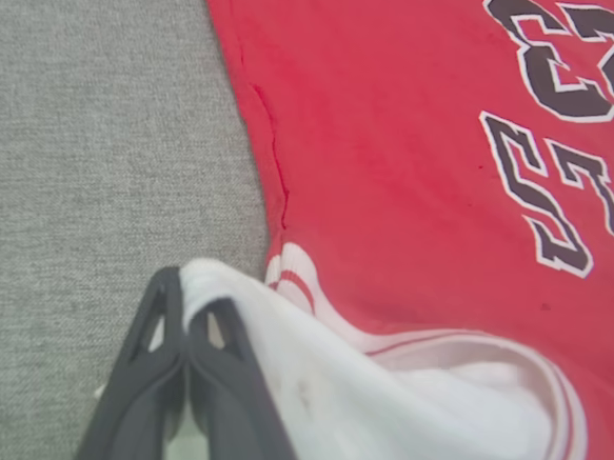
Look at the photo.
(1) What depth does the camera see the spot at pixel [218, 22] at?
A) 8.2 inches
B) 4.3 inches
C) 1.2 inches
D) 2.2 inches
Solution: A
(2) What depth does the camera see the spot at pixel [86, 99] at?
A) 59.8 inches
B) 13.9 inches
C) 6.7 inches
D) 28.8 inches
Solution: C
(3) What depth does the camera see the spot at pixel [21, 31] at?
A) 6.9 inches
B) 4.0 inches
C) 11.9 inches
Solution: A
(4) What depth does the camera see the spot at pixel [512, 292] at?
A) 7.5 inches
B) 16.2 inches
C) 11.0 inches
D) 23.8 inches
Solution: A
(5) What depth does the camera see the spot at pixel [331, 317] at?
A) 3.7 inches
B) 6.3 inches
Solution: B
